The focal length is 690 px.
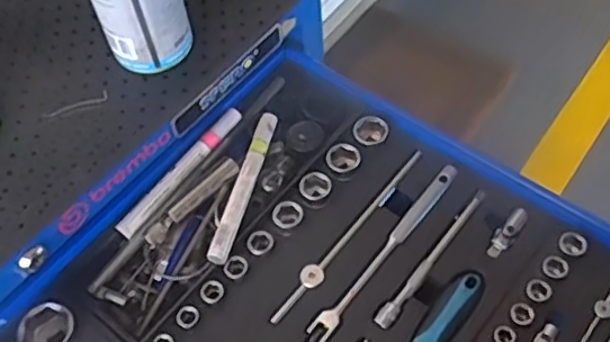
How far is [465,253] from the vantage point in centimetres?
53.1

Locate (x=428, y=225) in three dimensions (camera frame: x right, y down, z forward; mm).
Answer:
(99, 44, 549)

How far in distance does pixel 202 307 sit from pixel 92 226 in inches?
4.05

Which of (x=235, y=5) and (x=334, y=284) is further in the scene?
(x=235, y=5)

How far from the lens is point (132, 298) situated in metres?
0.536

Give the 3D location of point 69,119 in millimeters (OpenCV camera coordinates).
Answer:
(-180, -39, 524)

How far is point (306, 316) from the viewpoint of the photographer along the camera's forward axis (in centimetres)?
51.5

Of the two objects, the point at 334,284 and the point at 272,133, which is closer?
the point at 334,284

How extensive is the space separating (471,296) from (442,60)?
1397 mm

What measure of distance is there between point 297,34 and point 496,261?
0.272 metres

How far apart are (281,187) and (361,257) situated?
0.286 feet

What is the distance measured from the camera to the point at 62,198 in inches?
19.29

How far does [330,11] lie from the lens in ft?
6.302

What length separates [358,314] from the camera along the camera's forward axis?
512 mm

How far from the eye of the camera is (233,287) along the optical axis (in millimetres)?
524

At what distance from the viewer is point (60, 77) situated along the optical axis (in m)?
0.548

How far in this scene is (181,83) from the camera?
21.13 inches

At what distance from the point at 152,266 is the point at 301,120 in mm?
175

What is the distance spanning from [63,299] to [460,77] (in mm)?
1523

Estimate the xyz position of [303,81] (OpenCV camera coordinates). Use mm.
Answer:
(-2, -82, 627)
